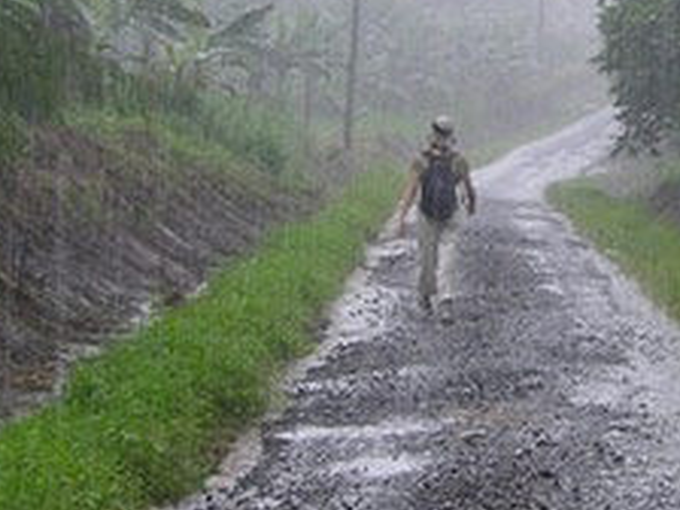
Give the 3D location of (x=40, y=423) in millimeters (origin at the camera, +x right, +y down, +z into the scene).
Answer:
(-1646, 934, 8727)

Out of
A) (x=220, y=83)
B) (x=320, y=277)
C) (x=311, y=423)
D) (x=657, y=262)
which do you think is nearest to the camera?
(x=311, y=423)

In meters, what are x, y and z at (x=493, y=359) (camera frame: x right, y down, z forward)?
(1.20, 0.82, 11.98)

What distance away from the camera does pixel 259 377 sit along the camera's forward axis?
1116cm

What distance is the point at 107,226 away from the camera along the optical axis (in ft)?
56.0

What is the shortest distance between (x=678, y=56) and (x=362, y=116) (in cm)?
2520

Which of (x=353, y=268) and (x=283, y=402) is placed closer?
(x=283, y=402)

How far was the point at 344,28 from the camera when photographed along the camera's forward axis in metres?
50.4

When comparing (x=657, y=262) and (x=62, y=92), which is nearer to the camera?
(x=62, y=92)

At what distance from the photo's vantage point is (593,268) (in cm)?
1958

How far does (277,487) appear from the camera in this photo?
8.31 meters

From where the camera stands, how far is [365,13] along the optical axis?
5650 centimetres

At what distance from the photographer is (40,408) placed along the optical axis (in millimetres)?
10098

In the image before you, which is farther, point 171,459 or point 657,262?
point 657,262

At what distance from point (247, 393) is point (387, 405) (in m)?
0.94

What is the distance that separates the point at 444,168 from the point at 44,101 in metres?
3.75

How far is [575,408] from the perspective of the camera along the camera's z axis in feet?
33.0

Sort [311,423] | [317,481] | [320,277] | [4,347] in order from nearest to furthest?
[317,481] < [311,423] < [4,347] < [320,277]

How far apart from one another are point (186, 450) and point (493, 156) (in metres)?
44.1

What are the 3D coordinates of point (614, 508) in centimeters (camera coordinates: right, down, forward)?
(137, 127, 756)

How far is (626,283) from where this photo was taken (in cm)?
1802

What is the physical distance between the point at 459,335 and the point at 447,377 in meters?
2.12

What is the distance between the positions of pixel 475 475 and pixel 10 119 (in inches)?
247
